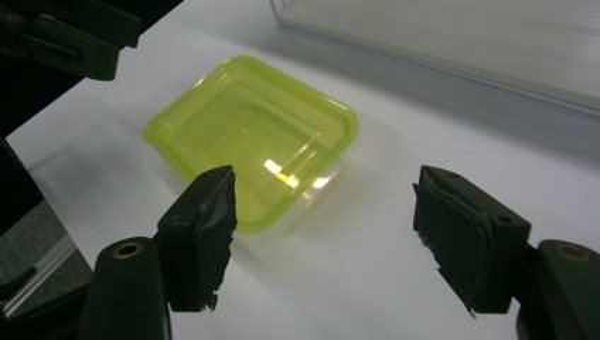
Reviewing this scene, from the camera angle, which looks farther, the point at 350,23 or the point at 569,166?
the point at 350,23

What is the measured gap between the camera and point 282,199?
183mm

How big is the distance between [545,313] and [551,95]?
22.4 cm

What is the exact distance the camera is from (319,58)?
31.7 centimetres

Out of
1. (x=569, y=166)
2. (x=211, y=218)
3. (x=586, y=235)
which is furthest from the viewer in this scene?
(x=569, y=166)

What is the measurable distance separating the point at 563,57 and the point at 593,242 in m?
0.138

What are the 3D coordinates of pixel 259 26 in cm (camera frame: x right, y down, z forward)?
(-4.9, -17.6, 37.7)

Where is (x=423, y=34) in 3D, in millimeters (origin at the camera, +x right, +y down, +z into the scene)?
(112, -122, 276)

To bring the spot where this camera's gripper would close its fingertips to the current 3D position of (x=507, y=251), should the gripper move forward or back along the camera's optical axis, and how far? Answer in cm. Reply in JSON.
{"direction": "back", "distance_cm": 4.4}

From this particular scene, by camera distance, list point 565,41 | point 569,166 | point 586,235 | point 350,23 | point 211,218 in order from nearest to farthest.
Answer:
point 211,218 < point 586,235 < point 569,166 < point 565,41 < point 350,23

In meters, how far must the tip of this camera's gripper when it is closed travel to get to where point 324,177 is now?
0.128

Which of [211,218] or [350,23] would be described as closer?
[211,218]

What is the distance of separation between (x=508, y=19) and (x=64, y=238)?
1425 millimetres

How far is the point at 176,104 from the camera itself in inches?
10.09

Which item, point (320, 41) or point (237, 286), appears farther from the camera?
point (320, 41)

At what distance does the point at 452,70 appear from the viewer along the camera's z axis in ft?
0.847

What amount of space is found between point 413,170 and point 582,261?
166 millimetres

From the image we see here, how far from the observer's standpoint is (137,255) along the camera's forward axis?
6.6cm

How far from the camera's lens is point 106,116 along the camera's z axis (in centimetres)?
36.1

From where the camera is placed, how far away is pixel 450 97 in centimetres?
25.0

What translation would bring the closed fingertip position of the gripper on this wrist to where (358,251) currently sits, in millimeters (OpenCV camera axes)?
(31, 48, 92)

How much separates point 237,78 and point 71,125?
0.815ft

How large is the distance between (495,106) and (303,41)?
20.1 centimetres

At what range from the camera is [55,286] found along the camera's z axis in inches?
42.04

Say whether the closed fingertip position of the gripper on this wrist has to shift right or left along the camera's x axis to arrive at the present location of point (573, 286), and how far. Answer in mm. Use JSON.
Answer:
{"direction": "right", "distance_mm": 41}

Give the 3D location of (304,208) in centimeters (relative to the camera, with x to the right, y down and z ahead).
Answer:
(0.4, 2.9, 23.1)

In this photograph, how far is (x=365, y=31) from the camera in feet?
0.983
